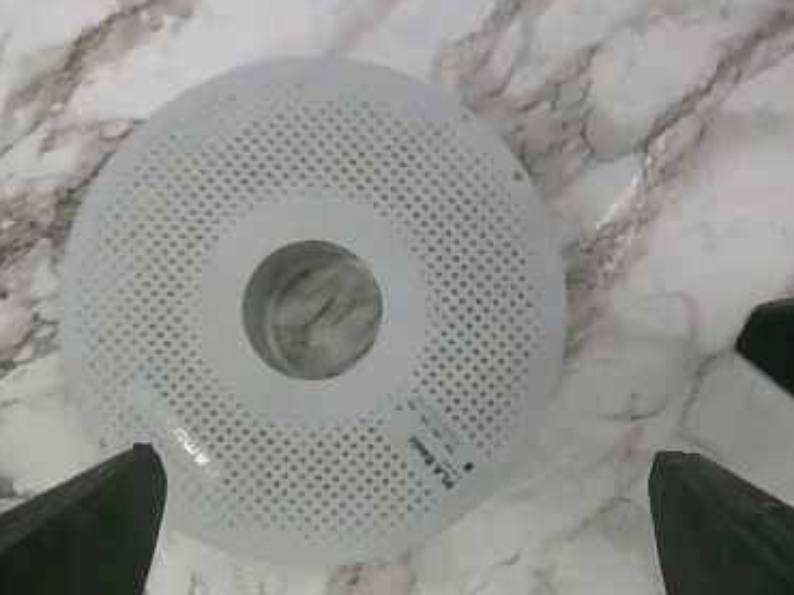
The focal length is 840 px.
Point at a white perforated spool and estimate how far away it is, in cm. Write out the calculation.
Location: (353, 155)
Endpoints: (159, 113), (473, 505)
Apparent span = √((473 − 159)² + (505 − 113)²) = 502 px
Actual span ≈ 19.7 cm
Distance = focal length × actual span / apparent span = 840 × 19.7 / 502 = 33.0 cm
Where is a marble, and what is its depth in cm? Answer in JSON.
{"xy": [687, 24], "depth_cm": 39.8}
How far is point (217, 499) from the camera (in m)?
0.33
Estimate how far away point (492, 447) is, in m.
0.33
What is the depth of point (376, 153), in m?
0.33
